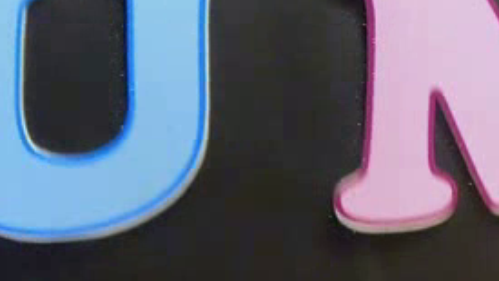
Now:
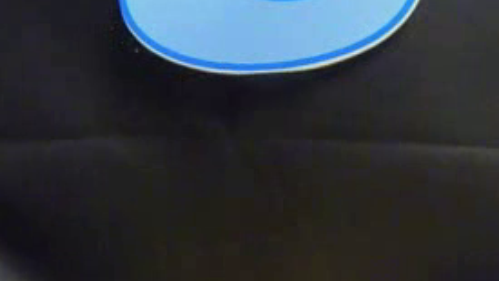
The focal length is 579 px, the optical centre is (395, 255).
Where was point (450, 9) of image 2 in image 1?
[242, 153]
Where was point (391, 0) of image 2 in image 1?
[175, 159]
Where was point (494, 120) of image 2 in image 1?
[286, 264]
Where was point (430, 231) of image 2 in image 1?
out of view
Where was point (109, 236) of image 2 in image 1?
out of view
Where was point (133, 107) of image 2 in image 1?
out of view
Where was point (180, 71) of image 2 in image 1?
out of view
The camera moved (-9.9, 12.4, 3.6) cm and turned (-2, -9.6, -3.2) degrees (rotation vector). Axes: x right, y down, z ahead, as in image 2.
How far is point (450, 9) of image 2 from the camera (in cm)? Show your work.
Same point in image 1: (242, 153)
Lens distortion: too large to triangulate
Estimated depth ≈ 46.8 cm
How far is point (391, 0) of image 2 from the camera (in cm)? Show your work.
Same point in image 1: (175, 159)
Lens distortion: too large to triangulate
Estimated depth ≈ 45.9 cm
